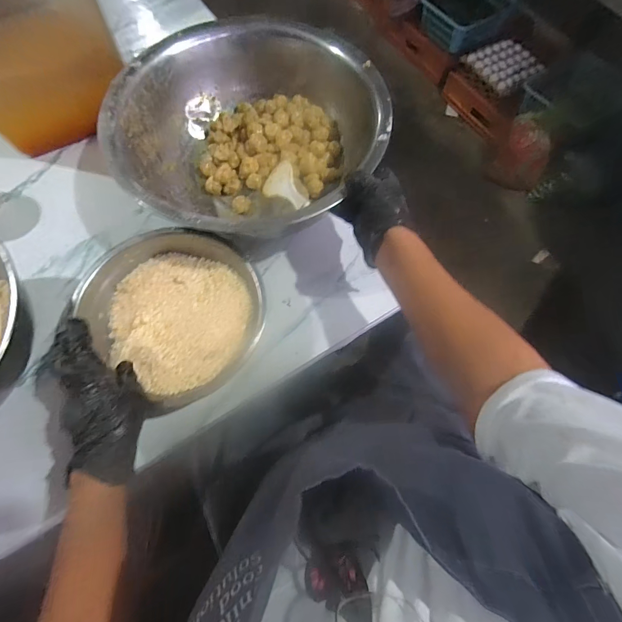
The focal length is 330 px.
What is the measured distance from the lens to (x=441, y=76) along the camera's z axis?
60.77 inches

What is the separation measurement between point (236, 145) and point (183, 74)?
13.7 cm

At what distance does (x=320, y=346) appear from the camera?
1.557 ft

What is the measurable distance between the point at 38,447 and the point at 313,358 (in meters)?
0.38

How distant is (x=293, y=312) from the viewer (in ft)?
1.64

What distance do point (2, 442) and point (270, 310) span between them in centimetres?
38.8

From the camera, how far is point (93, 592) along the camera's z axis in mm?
273

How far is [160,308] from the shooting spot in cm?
48.4

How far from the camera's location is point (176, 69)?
0.55m

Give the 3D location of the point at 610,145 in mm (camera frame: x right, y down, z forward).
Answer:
(1236, -683, 1366)

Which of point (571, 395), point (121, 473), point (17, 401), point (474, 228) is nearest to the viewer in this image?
point (571, 395)

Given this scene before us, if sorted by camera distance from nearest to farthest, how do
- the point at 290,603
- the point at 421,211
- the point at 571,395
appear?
the point at 290,603
the point at 571,395
the point at 421,211

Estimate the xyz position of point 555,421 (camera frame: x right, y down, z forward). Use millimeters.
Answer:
(174, 79, 236)

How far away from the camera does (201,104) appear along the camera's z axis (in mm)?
606

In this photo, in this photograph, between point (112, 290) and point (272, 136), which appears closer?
point (112, 290)

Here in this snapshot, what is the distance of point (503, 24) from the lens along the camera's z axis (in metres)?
1.51

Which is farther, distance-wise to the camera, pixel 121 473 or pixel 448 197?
pixel 448 197

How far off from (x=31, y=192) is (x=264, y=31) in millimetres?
480

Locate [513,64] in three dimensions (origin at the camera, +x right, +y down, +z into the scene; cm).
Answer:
(87.9, -107.0, 143.7)

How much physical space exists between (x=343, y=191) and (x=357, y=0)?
210.9cm

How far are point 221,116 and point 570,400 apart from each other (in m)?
0.65

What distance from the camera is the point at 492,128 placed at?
141.6 centimetres
